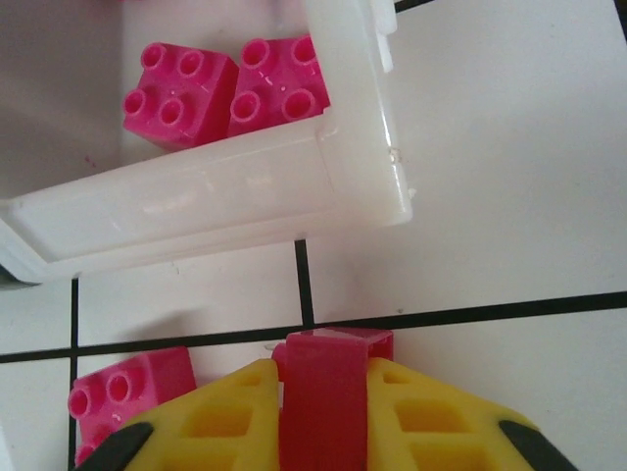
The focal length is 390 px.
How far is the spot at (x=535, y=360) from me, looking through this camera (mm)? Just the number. 98
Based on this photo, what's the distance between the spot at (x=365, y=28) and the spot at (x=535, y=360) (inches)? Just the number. 3.5
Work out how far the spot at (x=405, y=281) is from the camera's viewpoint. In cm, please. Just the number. 11.2
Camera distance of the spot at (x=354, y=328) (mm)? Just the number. 111
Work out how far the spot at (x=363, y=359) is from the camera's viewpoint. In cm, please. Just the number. 7.9
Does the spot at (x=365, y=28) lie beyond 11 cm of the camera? No.
